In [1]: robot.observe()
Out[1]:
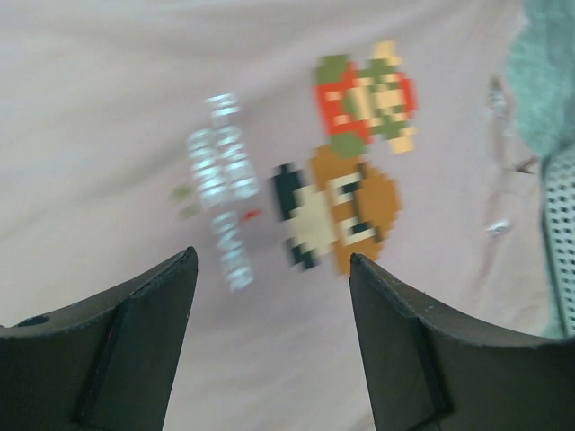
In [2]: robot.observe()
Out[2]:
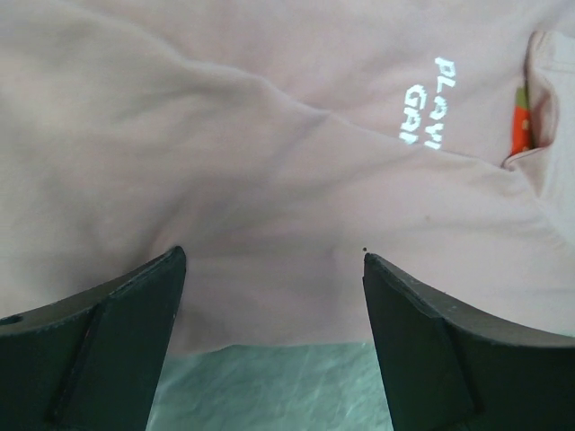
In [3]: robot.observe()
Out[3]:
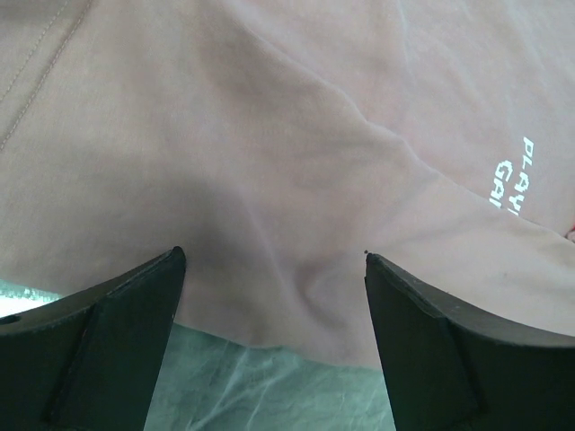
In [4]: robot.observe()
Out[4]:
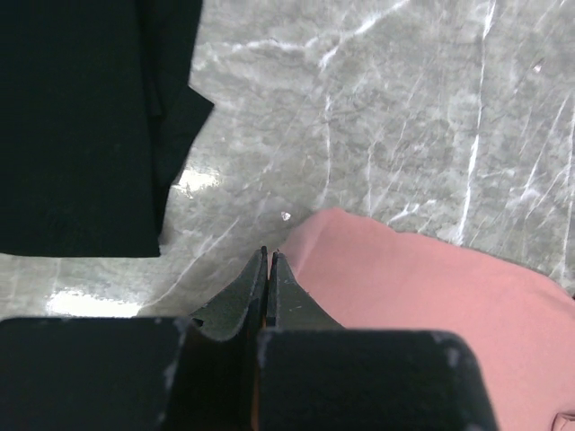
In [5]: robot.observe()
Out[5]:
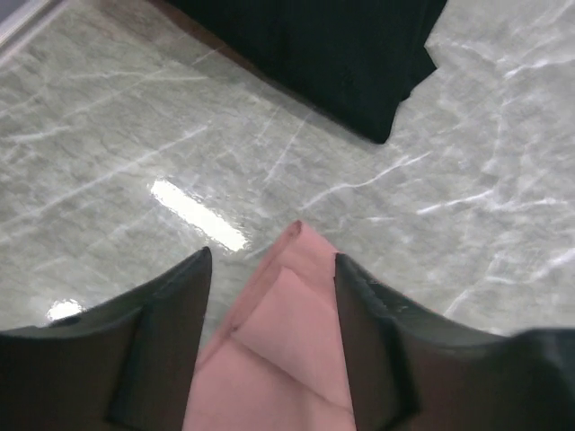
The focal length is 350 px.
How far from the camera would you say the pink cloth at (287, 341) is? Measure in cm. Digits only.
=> 24.8
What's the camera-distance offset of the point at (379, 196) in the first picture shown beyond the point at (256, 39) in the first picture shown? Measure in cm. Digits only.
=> 4.1
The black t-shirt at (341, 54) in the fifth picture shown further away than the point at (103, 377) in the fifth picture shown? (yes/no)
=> Yes
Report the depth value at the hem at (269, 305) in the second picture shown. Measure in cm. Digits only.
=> 17.8
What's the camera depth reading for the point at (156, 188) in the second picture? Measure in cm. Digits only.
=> 14.5
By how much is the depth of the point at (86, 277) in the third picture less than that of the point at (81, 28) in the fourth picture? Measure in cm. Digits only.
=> 4.0
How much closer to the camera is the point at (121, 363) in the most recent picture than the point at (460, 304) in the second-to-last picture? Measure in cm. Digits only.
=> 21.9
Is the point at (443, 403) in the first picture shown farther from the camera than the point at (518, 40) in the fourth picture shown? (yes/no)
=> No
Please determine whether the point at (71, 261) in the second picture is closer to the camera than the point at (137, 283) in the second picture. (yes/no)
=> No
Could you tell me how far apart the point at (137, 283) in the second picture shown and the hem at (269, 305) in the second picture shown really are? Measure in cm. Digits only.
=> 8.5
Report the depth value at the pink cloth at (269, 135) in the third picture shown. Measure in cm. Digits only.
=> 17.0
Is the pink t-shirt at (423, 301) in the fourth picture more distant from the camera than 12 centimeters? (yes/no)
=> Yes
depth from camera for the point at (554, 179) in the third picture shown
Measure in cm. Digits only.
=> 27.0
